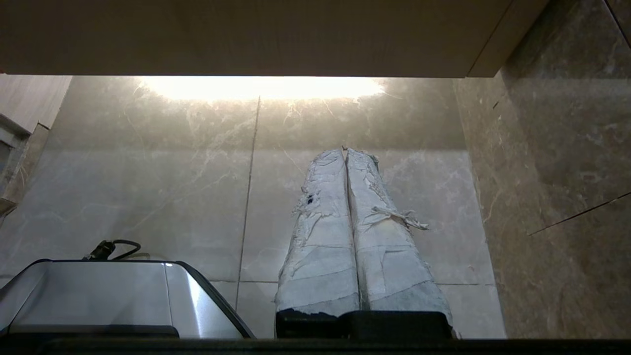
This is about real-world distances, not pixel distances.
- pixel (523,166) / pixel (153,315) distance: 67 cm
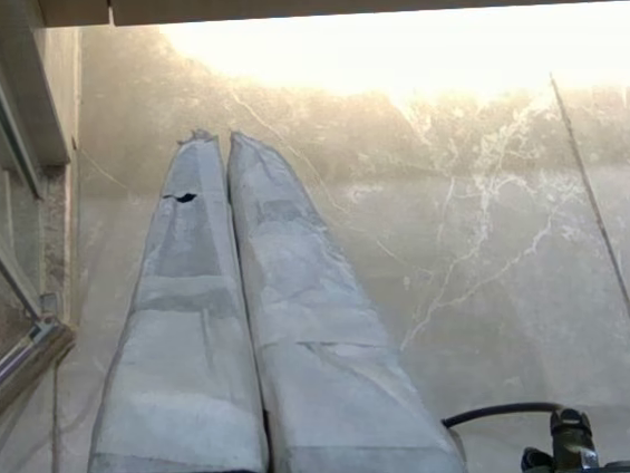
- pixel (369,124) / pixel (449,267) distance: 18 cm
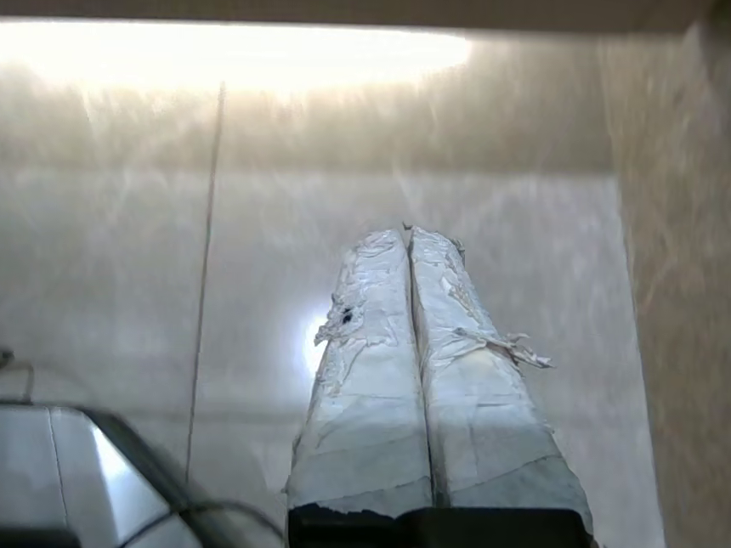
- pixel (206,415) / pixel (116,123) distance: 41 cm
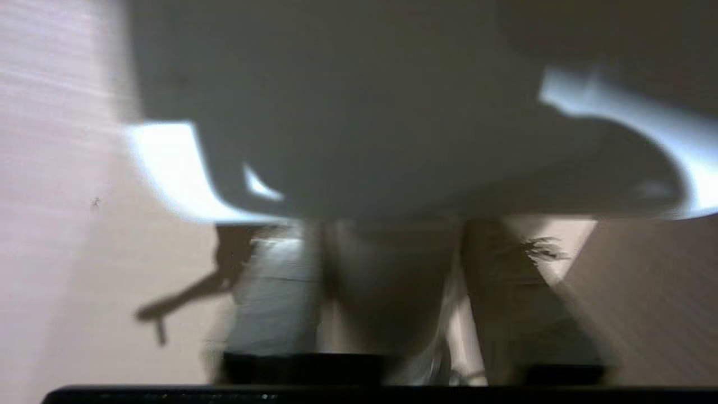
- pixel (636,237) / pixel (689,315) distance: 5 cm
